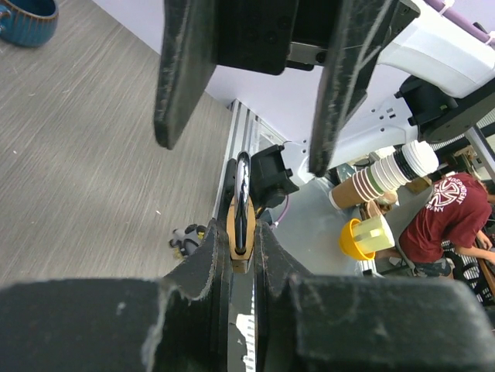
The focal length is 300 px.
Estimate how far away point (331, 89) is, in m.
0.096
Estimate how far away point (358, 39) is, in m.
0.095
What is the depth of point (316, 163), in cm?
10.0
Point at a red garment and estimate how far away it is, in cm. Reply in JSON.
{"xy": [458, 211], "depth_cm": 210.2}
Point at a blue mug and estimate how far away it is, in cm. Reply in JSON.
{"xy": [28, 21], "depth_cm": 39.4}
